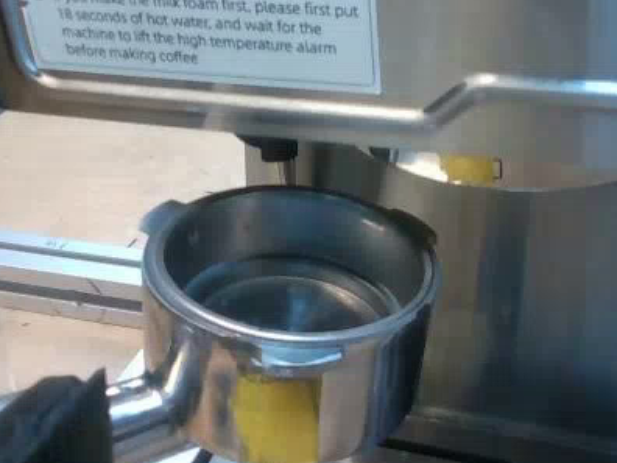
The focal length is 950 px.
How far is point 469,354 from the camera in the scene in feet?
1.10

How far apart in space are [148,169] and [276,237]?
0.45 metres

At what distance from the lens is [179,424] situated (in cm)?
19.1

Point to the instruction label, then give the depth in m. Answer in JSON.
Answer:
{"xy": [198, 16], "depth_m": 0.172}

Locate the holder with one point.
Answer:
(284, 328)

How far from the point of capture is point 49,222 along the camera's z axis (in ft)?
1.99

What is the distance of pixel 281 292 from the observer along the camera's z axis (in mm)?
222

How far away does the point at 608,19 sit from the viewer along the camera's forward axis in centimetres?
14.7

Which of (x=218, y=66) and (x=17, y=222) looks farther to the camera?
(x=17, y=222)

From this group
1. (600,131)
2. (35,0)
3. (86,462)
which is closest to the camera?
(86,462)

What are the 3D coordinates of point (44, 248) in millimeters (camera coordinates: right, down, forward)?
(-142, 9, 528)

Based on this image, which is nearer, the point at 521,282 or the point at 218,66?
the point at 218,66

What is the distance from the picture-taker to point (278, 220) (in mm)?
224

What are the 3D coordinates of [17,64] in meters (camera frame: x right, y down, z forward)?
(-0.057, -0.033, 0.191)

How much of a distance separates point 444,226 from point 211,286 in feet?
0.38

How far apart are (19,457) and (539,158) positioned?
0.11 meters

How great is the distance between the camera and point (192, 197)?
622mm

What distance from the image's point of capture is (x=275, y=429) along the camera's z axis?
0.18 m
